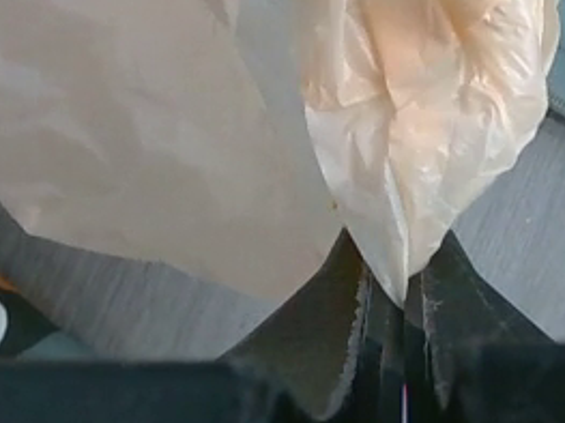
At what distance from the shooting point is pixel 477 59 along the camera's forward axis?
10.5 centimetres

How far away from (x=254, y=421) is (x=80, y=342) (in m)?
0.329

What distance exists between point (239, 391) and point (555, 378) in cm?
1.3

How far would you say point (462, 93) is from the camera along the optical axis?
107 mm

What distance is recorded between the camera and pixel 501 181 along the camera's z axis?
0.398 metres

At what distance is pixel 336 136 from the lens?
0.108 meters

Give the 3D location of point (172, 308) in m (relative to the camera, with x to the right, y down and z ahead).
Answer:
(-0.046, 0.041, 0.384)

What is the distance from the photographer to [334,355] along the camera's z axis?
0.083 metres

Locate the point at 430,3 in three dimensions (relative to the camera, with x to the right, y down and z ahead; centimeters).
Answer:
(1.9, -2.6, 10.4)

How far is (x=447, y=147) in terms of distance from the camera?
107 millimetres

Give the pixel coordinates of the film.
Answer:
[400, 284]

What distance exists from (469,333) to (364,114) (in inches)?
1.33

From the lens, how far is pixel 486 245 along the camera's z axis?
397 millimetres

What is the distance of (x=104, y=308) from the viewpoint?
38.2 centimetres
